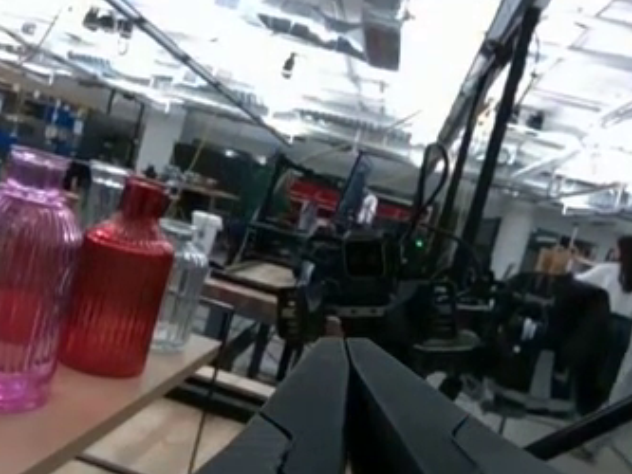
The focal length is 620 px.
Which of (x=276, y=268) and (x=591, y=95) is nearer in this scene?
(x=276, y=268)

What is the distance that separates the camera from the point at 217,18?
4.674 meters

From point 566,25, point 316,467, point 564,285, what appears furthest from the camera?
point 566,25

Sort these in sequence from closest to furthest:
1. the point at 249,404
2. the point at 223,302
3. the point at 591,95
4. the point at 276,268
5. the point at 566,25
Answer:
1. the point at 249,404
2. the point at 223,302
3. the point at 276,268
4. the point at 566,25
5. the point at 591,95

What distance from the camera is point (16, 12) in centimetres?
451.8

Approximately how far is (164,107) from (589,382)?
3.573m

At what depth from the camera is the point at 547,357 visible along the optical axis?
3206mm

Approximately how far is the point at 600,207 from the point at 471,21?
1.768 m

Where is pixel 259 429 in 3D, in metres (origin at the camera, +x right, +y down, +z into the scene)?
(-0.007, 0.022, 0.069)

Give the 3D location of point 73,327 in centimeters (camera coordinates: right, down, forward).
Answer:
(-15.2, 5.7, 37.8)

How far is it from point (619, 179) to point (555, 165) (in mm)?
471

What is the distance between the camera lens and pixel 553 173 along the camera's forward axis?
472.8 centimetres

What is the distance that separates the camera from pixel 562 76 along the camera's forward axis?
464.0cm

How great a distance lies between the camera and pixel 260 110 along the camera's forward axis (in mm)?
4868

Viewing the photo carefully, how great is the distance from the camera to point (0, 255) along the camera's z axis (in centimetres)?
27.4

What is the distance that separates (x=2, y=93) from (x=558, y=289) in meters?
4.095

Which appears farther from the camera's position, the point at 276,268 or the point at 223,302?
the point at 276,268

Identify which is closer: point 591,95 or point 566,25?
point 566,25

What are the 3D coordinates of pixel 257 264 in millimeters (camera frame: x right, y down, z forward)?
(-242, 114, 2512)

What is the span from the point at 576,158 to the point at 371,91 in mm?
1620

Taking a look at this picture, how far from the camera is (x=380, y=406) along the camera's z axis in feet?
0.258

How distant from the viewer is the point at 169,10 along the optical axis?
467.2cm

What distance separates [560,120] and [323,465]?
508.1 cm
